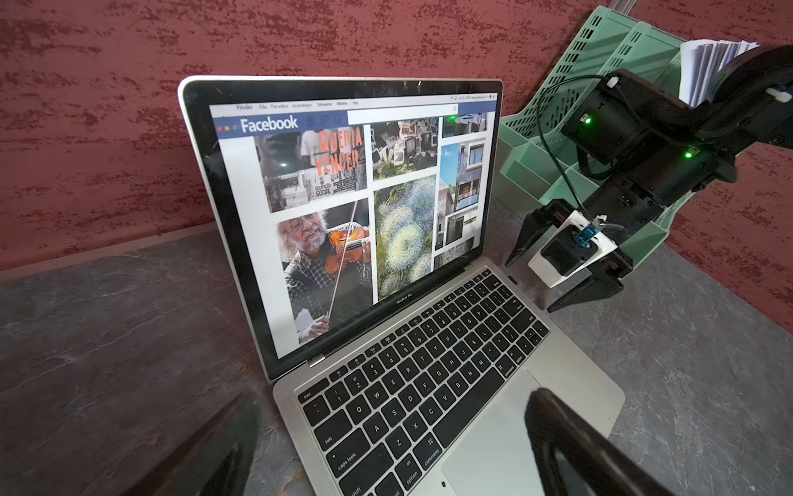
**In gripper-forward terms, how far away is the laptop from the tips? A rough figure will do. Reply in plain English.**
In the gripper's forward direction, the gap from the tips to the laptop measures 14 cm.

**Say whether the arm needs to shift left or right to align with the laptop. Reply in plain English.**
Aligning the TCP with the laptop requires a shift to the right.

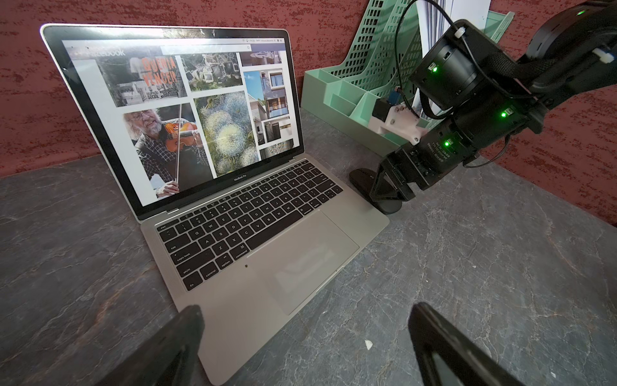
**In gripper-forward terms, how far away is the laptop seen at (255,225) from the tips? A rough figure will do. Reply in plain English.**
In the gripper's forward direction, the gap from the tips to the laptop seen at (255,225) measures 20 cm.

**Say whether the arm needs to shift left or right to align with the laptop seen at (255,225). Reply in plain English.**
Aligning the TCP with the laptop seen at (255,225) requires a shift to the left.

